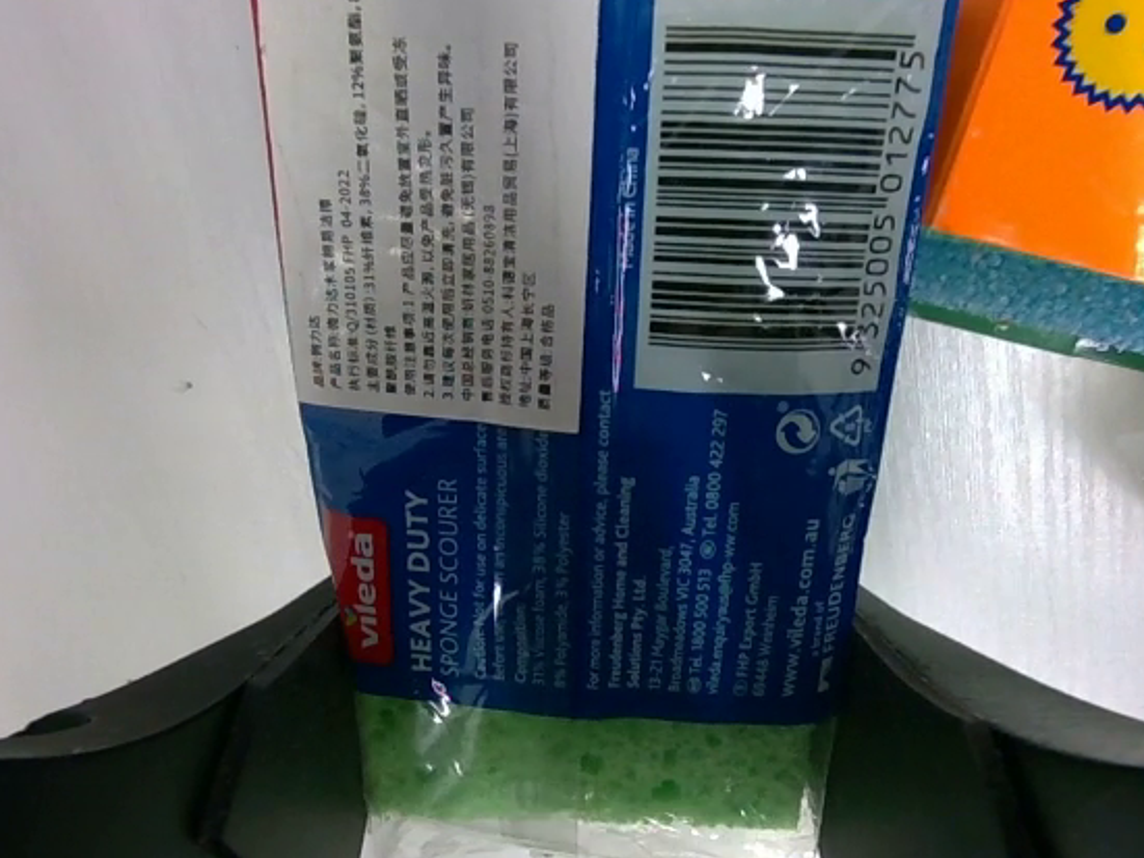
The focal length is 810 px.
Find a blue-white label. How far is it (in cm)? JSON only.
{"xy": [598, 493], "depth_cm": 9.8}
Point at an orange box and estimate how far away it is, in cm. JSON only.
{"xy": [1086, 150], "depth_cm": 9.6}
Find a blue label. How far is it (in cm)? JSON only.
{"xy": [652, 561], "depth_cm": 10.0}
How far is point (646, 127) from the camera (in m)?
0.083
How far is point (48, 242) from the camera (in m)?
0.164
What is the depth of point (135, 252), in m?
0.163
